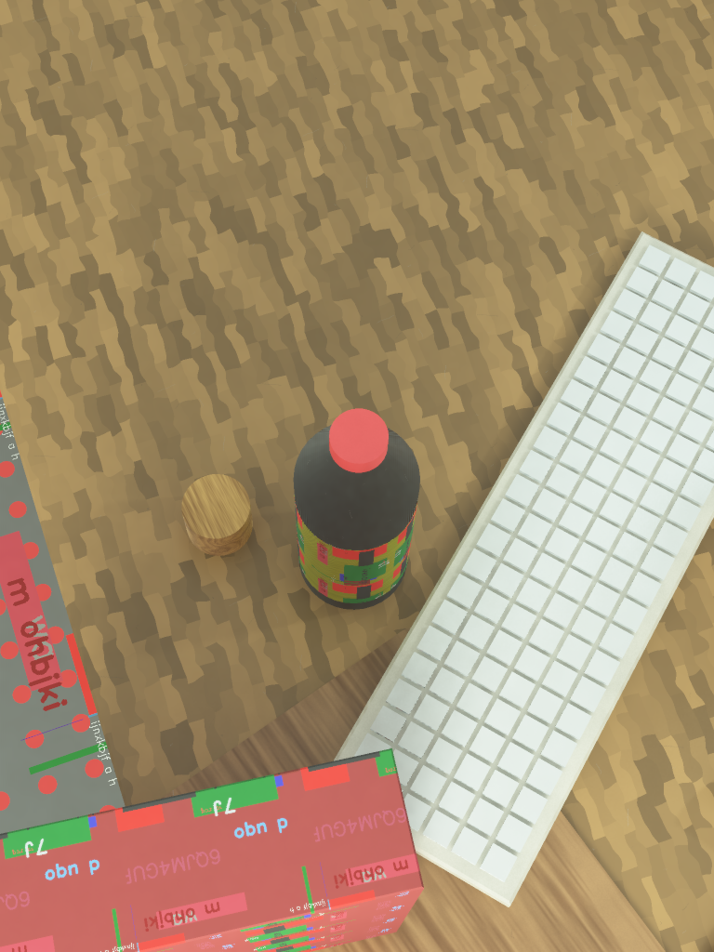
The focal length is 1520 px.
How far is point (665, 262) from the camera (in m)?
1.01
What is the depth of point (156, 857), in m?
0.62
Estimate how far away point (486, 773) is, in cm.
89.3
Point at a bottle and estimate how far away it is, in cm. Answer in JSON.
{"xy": [355, 509], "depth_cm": 79.8}
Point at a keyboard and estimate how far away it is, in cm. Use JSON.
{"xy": [557, 581], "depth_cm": 93.8}
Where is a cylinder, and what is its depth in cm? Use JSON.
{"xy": [218, 514], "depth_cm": 93.0}
